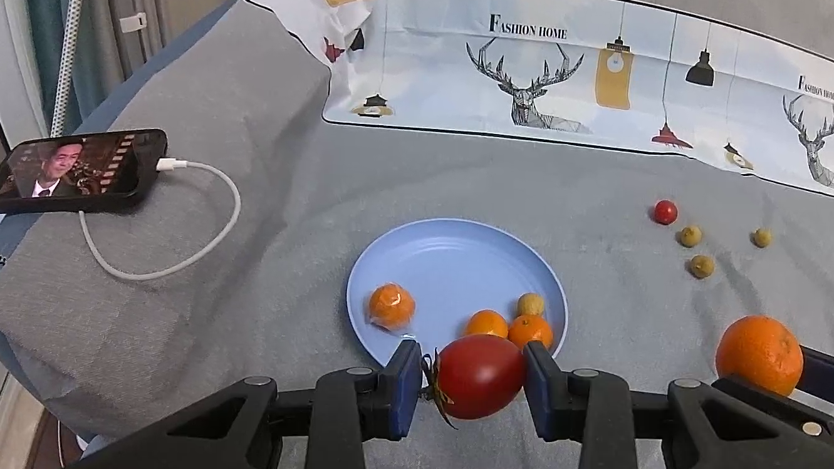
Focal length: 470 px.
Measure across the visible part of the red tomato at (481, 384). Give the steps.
Actual size ~ 2.6 cm
Opposite edges: (481, 334), (481, 417)
Size in the image = 417 - 334 = 83 px
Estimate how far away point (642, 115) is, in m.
0.737
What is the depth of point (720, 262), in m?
0.527
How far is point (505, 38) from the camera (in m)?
0.696
